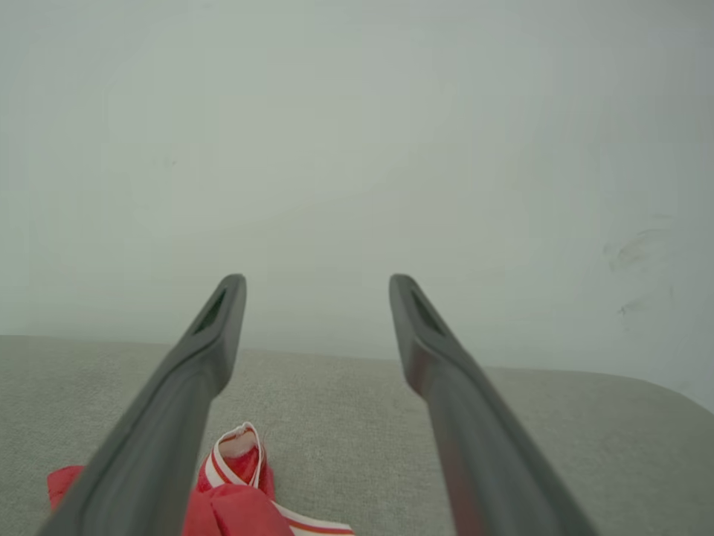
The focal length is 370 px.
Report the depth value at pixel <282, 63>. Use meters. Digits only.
0.526

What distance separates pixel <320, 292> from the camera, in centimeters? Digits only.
62.7

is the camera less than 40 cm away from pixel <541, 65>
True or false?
False

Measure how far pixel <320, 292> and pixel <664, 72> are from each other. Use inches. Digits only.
22.9

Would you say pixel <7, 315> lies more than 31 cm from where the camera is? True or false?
True

